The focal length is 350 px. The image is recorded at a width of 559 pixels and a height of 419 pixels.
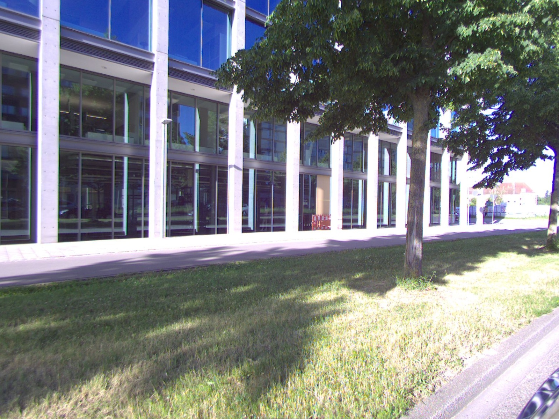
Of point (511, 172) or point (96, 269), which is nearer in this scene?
point (96, 269)

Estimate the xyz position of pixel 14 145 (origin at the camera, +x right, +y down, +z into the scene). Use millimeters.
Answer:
(-9637, -2252, 12614)

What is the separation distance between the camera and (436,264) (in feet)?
28.8

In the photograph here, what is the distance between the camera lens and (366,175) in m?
25.9

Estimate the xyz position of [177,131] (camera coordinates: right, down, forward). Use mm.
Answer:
(-12180, -8948, 41473)

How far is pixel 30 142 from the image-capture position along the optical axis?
12738 millimetres

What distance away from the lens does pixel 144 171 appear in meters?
15.6

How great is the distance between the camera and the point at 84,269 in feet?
25.1

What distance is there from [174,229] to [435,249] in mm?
12768

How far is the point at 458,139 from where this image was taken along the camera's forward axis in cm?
1401

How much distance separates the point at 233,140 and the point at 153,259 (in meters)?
8.56

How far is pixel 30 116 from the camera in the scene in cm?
1287

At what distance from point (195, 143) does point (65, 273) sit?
10.8m

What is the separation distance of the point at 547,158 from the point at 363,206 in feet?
39.7

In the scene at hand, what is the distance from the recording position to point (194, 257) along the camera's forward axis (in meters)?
9.66

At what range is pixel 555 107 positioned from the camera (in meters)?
10.6

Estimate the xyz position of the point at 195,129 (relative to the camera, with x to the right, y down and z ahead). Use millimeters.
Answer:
(-4150, -3809, 17055)

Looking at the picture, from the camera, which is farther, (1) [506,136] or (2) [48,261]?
(1) [506,136]

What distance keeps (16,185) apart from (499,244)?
18598mm

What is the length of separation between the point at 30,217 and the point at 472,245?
58.4ft

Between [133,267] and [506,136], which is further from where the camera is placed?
[506,136]

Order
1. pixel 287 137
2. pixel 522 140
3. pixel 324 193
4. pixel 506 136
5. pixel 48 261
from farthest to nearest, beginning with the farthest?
pixel 324 193 → pixel 287 137 → pixel 506 136 → pixel 522 140 → pixel 48 261

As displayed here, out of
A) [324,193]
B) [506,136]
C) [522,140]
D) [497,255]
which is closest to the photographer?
[497,255]
